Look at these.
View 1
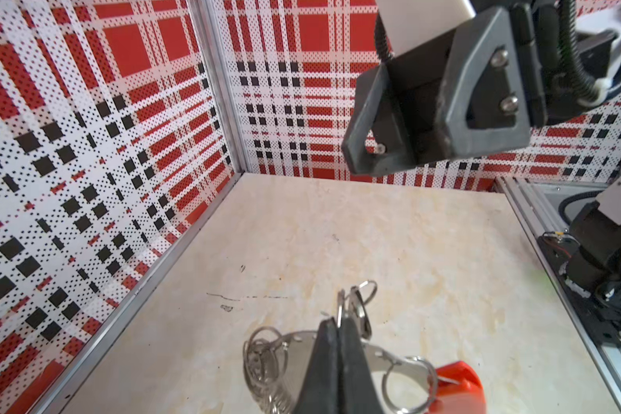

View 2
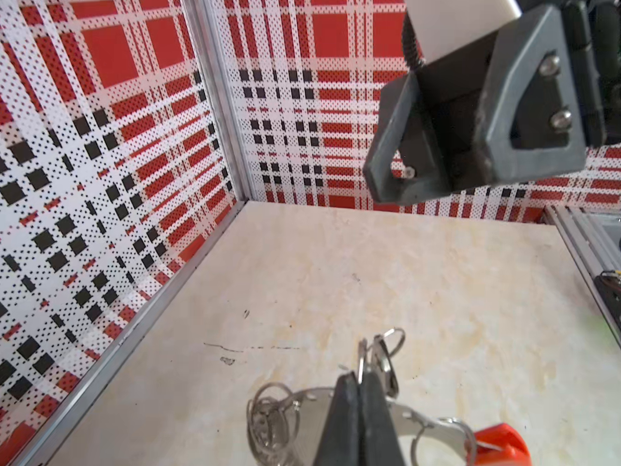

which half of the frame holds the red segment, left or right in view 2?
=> left
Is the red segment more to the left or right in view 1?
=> left
